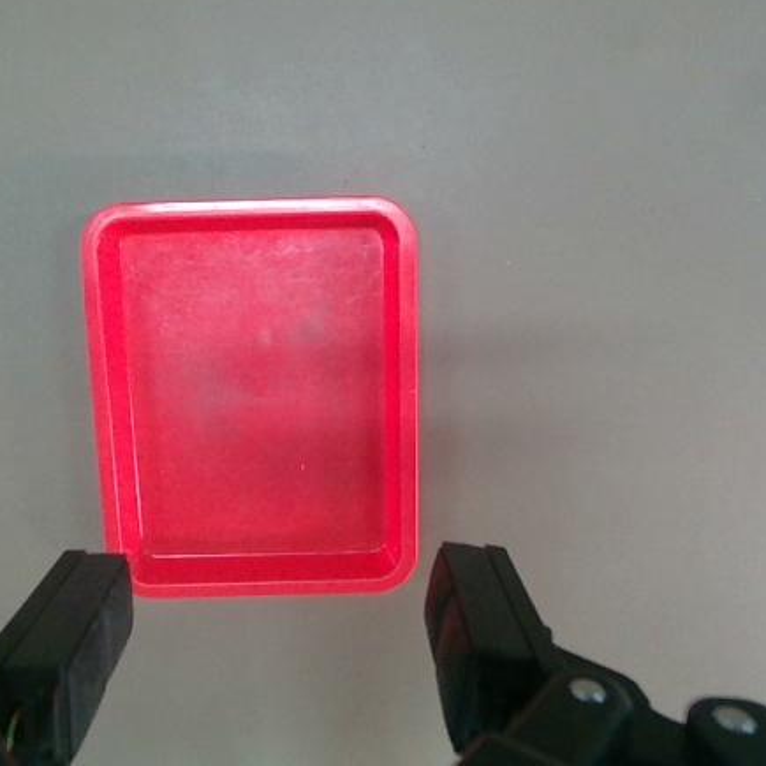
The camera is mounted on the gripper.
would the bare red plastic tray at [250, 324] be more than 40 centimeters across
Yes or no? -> no
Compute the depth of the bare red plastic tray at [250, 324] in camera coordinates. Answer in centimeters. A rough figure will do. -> Looking through the camera, the bare red plastic tray at [250, 324] is about 57 centimeters away.
